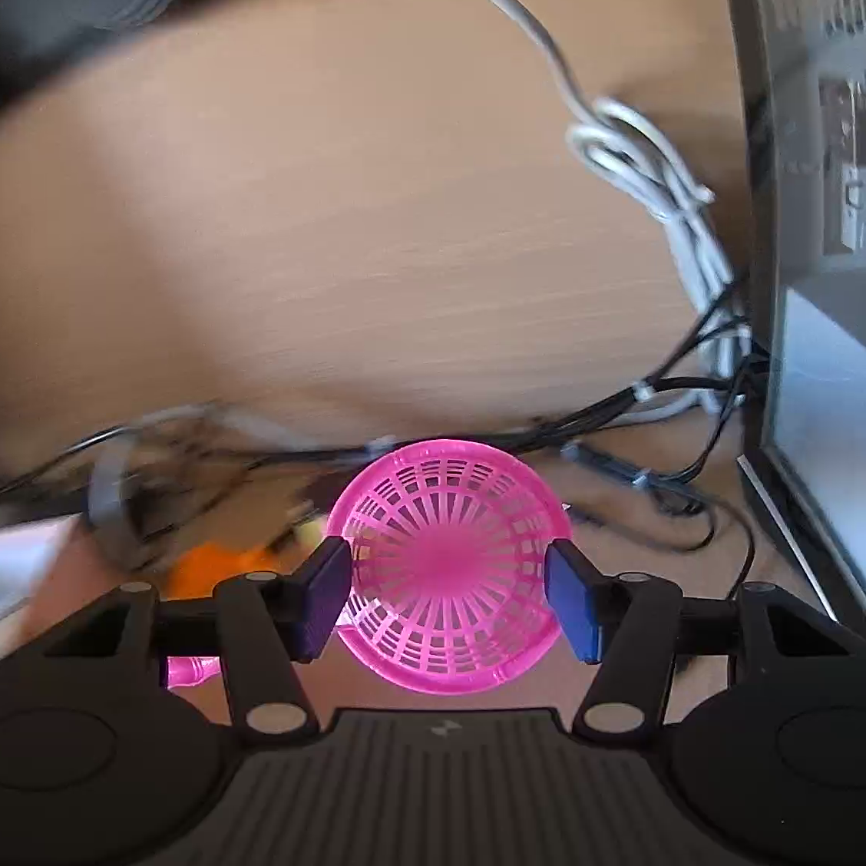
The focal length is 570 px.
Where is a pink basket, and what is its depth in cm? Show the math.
Pixel: (447, 526)
Edges: (430, 692), (459, 440)
Size in pixels = √((459 − 430)² + (692 − 440)²) = 254 px
True size ≈ 6.1 cm
Distance from the camera = focal length × true size ÷ size in pixels = 570 × 6.1 ÷ 254 = 13.7 cm
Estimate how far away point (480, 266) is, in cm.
30.2
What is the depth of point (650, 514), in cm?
27.8
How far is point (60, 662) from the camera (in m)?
0.06
